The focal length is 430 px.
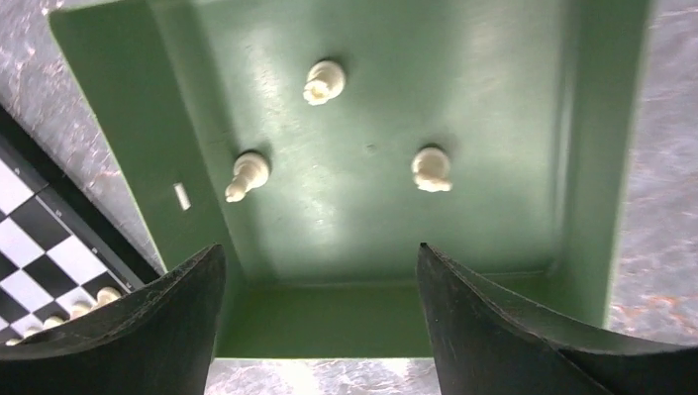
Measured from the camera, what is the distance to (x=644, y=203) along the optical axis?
0.221 metres

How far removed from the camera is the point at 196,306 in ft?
0.368

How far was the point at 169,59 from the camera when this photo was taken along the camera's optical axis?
211 mm

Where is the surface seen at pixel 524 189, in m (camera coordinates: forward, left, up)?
(0.223, -0.089, 0.004)

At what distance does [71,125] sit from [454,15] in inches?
8.63

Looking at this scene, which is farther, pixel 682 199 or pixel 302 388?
pixel 302 388

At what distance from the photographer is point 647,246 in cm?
23.2

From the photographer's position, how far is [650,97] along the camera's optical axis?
0.646ft

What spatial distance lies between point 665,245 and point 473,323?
0.194m

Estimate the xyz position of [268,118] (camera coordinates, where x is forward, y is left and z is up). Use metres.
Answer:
(0.223, 0.042, 0.041)

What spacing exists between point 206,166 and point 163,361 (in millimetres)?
166

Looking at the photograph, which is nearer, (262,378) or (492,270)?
(492,270)

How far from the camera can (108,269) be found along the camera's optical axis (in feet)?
0.893

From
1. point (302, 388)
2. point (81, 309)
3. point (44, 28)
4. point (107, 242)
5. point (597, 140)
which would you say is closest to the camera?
point (597, 140)

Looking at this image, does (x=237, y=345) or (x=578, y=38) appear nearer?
(x=578, y=38)

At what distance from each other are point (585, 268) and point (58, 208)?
0.297 meters

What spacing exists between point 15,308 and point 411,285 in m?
0.295

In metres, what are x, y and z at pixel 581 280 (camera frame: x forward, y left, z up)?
(0.214, -0.114, -0.041)

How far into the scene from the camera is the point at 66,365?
0.183ft

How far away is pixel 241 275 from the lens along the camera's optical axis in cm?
26.9

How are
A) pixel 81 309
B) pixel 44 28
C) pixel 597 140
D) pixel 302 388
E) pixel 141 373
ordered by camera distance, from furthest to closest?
1. pixel 302 388
2. pixel 81 309
3. pixel 44 28
4. pixel 597 140
5. pixel 141 373

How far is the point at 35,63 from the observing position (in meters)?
0.226

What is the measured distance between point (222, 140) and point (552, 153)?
170mm
